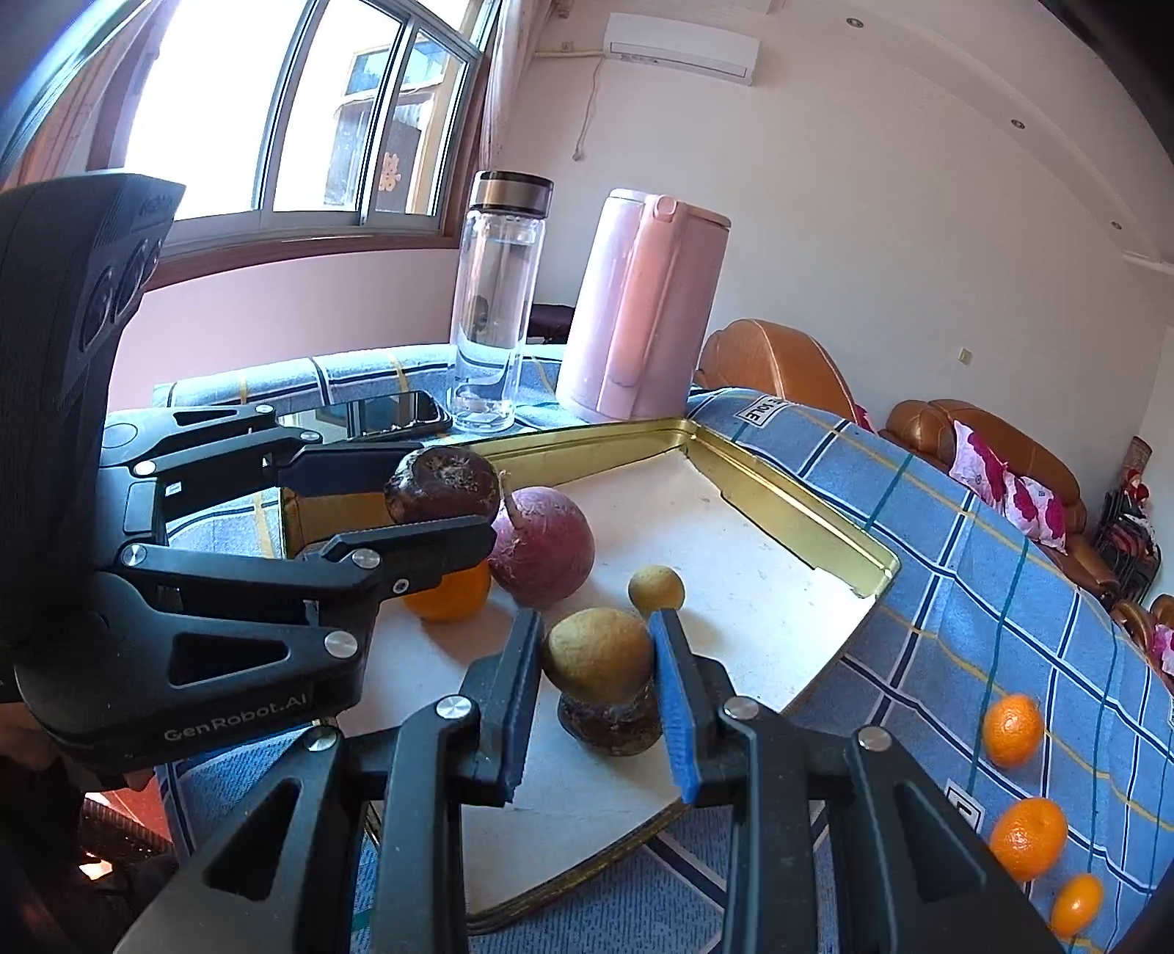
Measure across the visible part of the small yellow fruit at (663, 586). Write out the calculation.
Actual span ≈ 2.7 cm
Edge pixels: (628, 596), (683, 582)
Span in the image = √((683 - 628)² + (596 - 582)²) = 57 px
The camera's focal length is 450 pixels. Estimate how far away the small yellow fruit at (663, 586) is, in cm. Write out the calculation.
Distance from the camera = focal length · actual span / span in the image = 450 · 2.7 / 57 = 21.3 cm
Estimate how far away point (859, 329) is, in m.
2.068
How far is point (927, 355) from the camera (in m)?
2.020
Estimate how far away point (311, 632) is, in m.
0.075
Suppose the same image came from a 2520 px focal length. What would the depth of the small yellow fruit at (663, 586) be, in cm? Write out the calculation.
Distance from the camera = focal length · actual span / span in the image = 2520 · 2.7 / 57 = 119.4 cm
